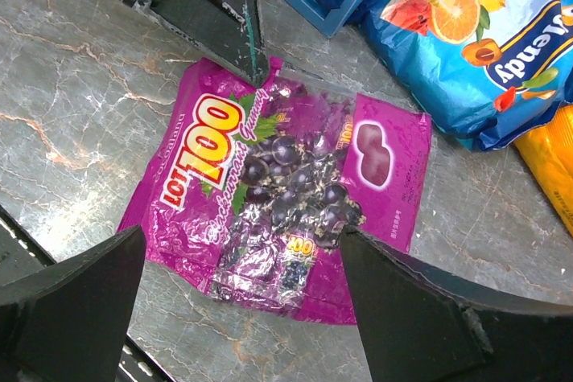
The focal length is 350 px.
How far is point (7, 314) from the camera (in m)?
0.064
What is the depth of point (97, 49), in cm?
24.7
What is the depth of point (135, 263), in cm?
13.6
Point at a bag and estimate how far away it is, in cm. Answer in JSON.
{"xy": [487, 58], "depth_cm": 25.6}
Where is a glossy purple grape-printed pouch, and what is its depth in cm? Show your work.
Location: (290, 158)
Edge pixels: (160, 147), (409, 240)
Apparent size = √((409 − 160)² + (240 − 147)²) = 266 px
Actual size ≈ 14.8 cm
Distance = focal length × actual size / apparent size = 350 × 14.8 / 266 = 19.5 cm
